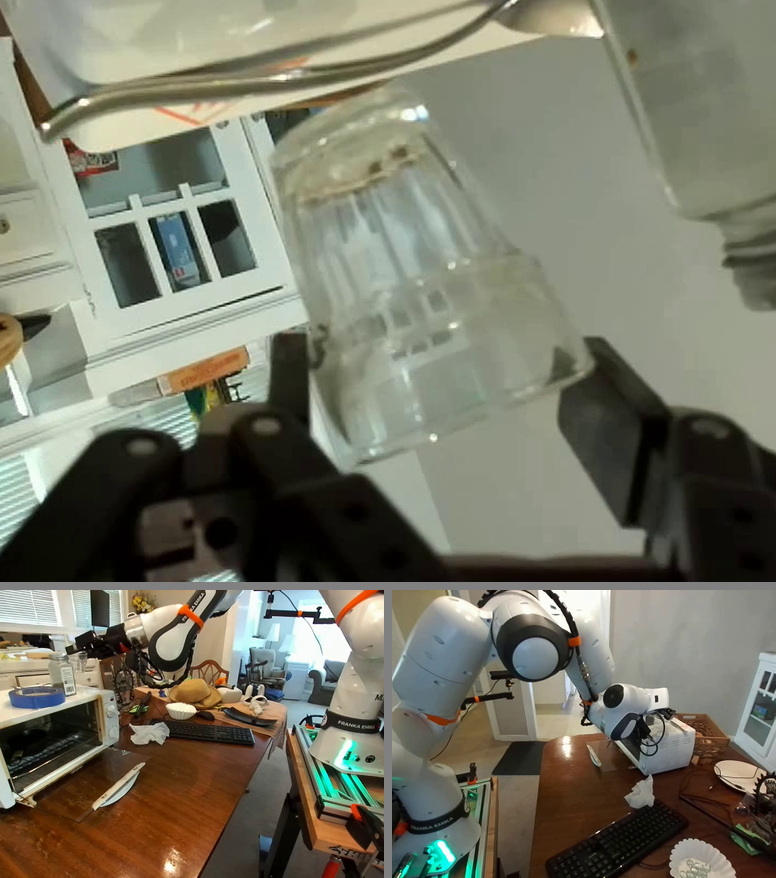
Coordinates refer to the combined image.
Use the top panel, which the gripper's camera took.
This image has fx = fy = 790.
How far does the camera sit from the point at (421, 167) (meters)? 0.164 meters.
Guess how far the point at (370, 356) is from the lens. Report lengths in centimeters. Its depth is about 14.6 centimeters.
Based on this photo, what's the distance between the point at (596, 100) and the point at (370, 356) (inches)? It's about 70.7 inches.
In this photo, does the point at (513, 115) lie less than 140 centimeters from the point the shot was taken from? No.
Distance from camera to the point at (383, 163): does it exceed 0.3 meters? No.
